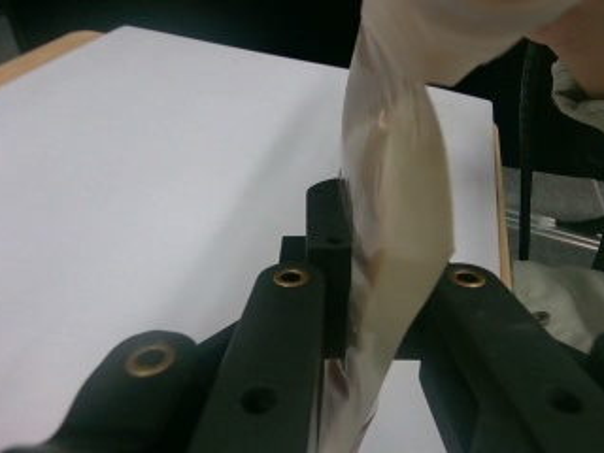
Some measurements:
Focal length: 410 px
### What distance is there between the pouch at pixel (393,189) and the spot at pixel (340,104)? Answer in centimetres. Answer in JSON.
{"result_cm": 41.2}

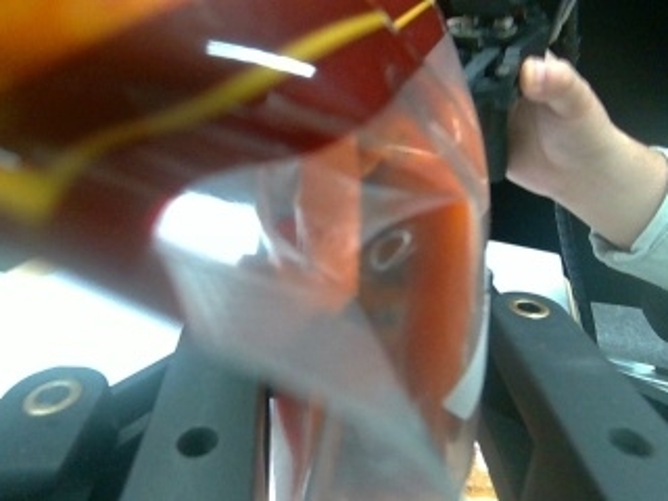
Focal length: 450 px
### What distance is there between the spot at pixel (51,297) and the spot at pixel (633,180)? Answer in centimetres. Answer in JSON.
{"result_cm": 50.9}

